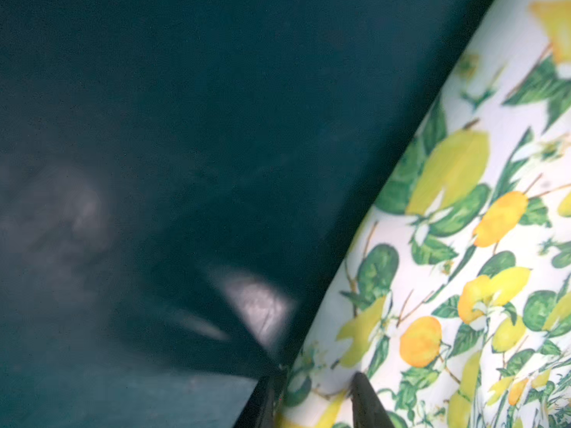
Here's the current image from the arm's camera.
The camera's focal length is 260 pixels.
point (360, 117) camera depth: 6.7 cm
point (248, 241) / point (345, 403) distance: 5.8 cm
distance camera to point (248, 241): 7.4 cm
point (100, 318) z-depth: 7.3 cm
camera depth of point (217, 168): 6.4 cm
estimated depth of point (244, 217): 7.1 cm
